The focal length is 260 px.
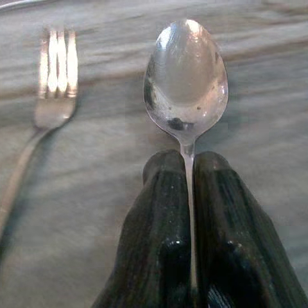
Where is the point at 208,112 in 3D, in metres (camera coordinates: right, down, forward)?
(0.026, -0.019, 0.121)

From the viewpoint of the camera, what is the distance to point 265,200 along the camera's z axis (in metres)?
0.099

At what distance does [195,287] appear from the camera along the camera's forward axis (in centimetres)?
7.1

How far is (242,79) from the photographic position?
0.482ft

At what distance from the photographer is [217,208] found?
0.215ft

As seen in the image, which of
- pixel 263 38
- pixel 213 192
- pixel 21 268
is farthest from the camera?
pixel 263 38

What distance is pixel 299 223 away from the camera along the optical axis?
93 millimetres

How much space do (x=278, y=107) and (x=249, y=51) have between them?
5.5 centimetres

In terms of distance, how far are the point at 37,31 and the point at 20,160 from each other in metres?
0.142

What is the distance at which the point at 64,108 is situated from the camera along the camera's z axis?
0.466ft

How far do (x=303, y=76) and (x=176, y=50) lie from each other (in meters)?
0.077

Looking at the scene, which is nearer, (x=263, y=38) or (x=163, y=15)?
(x=263, y=38)

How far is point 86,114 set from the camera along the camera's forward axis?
0.461ft

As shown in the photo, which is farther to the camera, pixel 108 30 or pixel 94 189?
pixel 108 30

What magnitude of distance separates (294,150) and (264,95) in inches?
1.49

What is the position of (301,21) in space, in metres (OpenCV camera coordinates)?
(0.108, -0.097, 0.184)

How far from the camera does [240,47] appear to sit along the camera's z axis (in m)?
0.170
